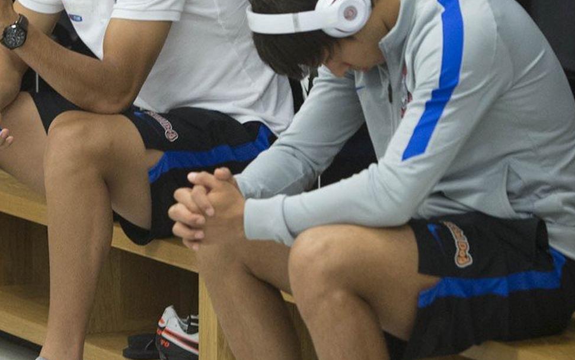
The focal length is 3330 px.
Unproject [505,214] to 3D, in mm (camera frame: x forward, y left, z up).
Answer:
(4589, -300, -47)

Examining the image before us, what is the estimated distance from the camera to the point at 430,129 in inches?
172

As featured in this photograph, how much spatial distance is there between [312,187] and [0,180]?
0.99m

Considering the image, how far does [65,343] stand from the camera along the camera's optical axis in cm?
565

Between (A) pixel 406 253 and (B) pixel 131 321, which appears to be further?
(B) pixel 131 321

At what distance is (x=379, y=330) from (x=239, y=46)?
1.76 metres

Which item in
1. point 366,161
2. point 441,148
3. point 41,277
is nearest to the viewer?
point 441,148

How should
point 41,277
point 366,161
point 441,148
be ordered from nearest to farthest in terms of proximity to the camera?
1. point 441,148
2. point 366,161
3. point 41,277

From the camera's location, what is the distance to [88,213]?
5580mm

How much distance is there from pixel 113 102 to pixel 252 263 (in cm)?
95

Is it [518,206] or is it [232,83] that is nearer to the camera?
[518,206]

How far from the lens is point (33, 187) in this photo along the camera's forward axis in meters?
6.12

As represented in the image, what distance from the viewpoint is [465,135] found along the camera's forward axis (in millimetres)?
4398

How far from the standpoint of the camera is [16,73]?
243 inches

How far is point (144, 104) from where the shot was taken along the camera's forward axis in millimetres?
6224

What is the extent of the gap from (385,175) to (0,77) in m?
1.89

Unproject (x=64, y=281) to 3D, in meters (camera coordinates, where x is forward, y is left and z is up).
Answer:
(5.63, 0.38, -0.17)

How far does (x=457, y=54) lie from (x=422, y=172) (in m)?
0.17

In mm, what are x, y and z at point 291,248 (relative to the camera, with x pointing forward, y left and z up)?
(4480, -6, -92)

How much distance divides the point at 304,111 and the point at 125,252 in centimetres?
153

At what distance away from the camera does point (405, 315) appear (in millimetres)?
4438

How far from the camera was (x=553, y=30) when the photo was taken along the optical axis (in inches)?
199

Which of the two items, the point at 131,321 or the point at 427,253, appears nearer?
the point at 427,253
